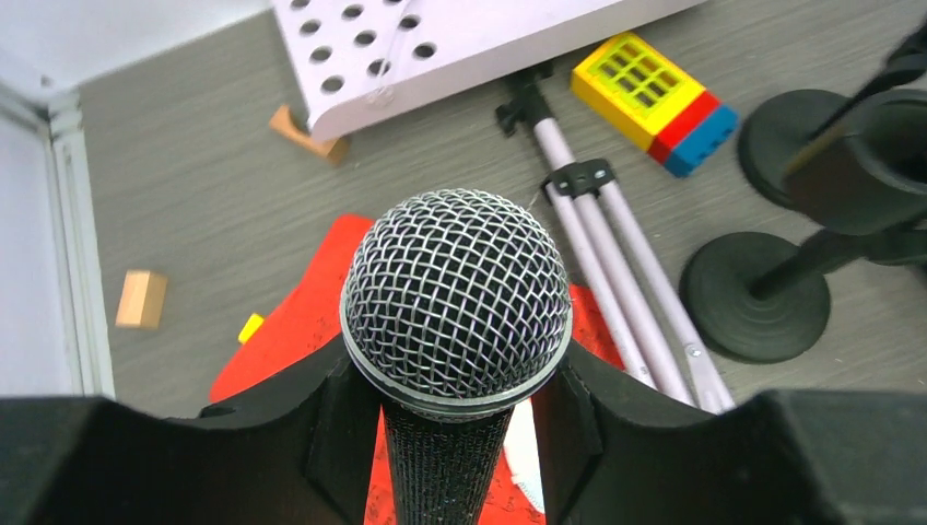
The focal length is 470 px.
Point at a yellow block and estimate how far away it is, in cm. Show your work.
Position in the image: (629, 82)
Opposite edges: (593, 52), (673, 118)
Size in the image = √((673 - 593)² + (118 - 52)²) = 104 px
True size ≈ 9.5 cm
Distance = focal length · true size / size in the image = 470 · 9.5 / 104 = 42.9 cm
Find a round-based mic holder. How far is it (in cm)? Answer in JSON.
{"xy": [754, 292], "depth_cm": 36.8}
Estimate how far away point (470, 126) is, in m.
0.463
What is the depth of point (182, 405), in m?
0.425
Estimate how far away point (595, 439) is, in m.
0.070
